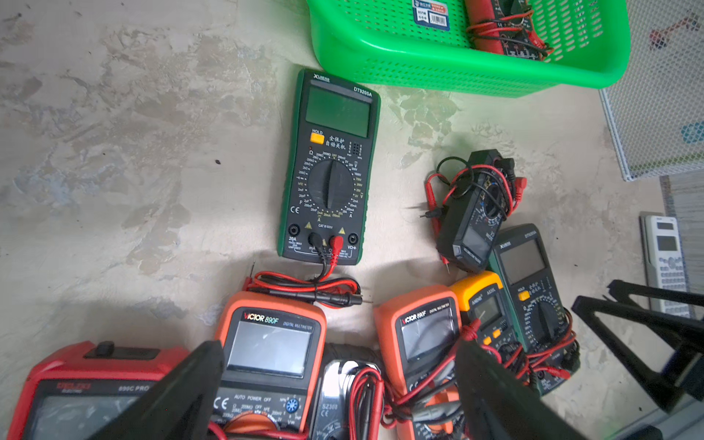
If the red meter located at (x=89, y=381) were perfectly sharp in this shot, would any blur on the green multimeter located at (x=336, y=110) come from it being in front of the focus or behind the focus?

Behind the focus

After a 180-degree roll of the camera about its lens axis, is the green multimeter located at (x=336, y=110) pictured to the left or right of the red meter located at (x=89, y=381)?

Left

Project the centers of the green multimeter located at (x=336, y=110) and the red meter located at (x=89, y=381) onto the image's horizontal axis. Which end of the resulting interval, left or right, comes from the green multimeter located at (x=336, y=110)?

Right

